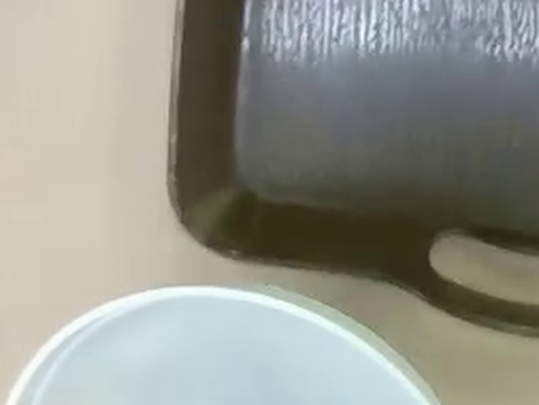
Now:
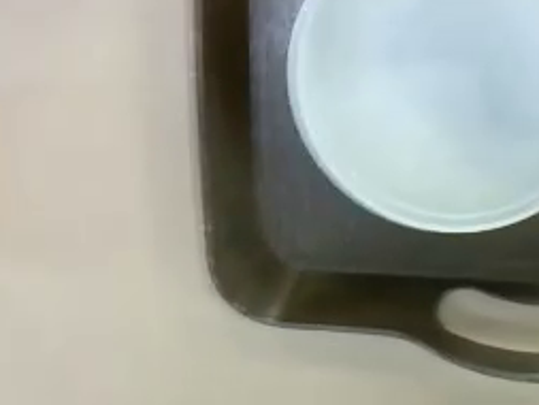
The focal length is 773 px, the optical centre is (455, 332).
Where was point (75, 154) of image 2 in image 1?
[32, 59]
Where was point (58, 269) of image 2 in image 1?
out of view
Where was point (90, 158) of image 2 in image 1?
[48, 64]
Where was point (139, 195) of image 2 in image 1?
[99, 108]
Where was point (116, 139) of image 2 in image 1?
[80, 43]
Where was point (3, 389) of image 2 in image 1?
out of view
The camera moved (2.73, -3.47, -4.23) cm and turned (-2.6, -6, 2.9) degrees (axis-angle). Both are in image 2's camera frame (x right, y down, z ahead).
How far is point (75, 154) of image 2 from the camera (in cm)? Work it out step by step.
Same point in image 1: (32, 59)
Lens distortion: too large to triangulate
Depth ≈ 33.4 cm
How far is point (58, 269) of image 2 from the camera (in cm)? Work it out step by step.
Same point in image 1: out of view, so can't triangulate
Depth ≈ 36.0 cm
